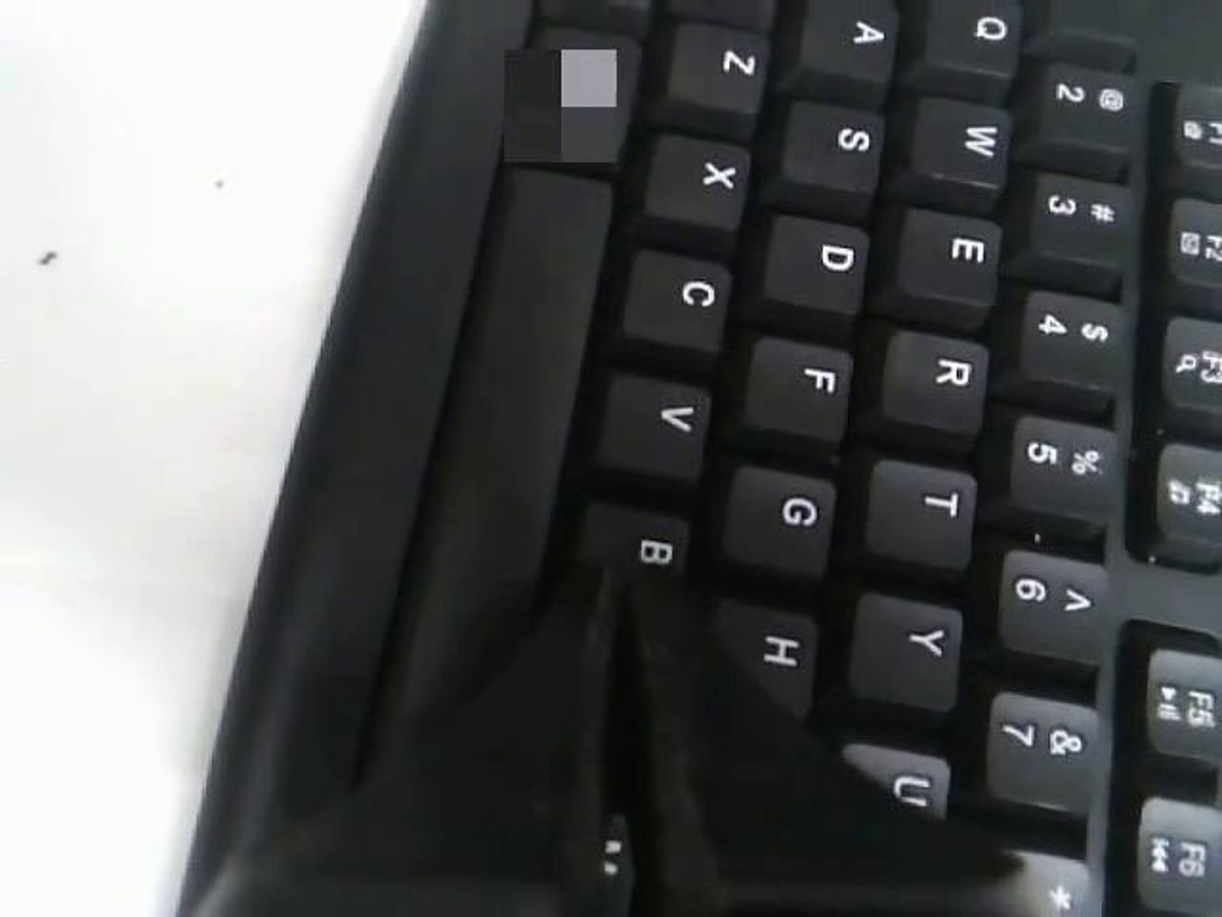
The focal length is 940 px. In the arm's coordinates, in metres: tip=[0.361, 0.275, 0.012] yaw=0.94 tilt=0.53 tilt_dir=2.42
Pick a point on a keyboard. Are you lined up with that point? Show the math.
Keyboard: at (833, 333)
Where the gripper would land: (620, 682)
Gap right in the image ≈ 0.030 m
Gap up in the image ≈ 0.049 m
Image right, in the arm's axes = (cos(yaw), sin(yaw)) = (cos(0.94), sin(0.94)) = (0.590, 0.808)
Image up, in the arm's axes = (-sin(yaw), cos(yaw)) = (-0.808, 0.590)
Move = gap right × image right + gap up × image up = 0.030 × (0.590, 0.808) + 0.049 × (-0.808, 0.590) = (-0.022, 0.053) m
Goal = tip + move = (0.361, 0.275) + (-0.022, 0.053) = (0.339, 0.328) m
Distance to move = √((-0.022)² + 0.053²) = 0.057 m
Lined up (within 0.02 m)? 0.057 ≥ 0.02, so no
